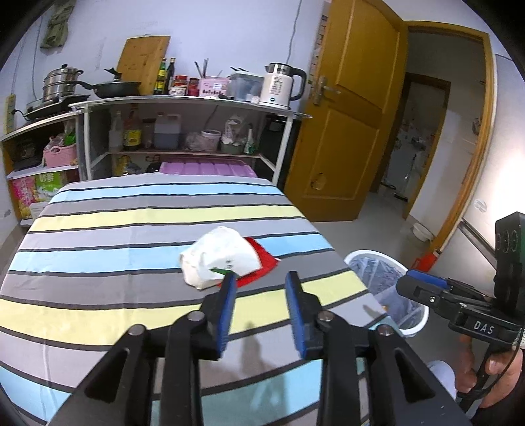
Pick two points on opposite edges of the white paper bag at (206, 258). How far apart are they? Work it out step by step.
True size: about 9.0 cm
Opposite edges: (181, 267), (250, 244)
Size in the image = sqrt((250 - 181)^2 + (267 - 244)^2) = 73 px
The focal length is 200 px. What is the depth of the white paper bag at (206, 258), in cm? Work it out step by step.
Distance = focal length * true size / size in the image = 200 * 9.0 / 73 = 24.7 cm
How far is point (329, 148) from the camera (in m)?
1.151
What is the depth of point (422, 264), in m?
0.894
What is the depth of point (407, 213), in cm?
210.4
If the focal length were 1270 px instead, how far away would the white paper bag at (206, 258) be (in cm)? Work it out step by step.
Distance = focal length * true size / size in the image = 1270 * 9.0 / 73 = 156.6 cm
